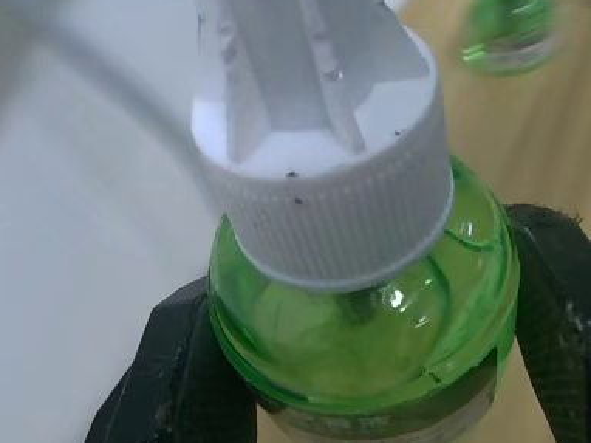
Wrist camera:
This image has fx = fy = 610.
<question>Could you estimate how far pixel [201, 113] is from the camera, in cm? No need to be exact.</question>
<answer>7 centimeters</answer>
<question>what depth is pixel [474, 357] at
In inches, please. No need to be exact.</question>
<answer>3 inches</answer>
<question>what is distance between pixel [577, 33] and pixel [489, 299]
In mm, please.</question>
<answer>300 millimeters</answer>
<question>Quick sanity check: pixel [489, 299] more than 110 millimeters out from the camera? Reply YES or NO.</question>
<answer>NO</answer>
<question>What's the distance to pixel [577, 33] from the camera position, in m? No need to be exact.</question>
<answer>0.32 meters</answer>
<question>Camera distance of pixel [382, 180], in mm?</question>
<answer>60 millimeters</answer>
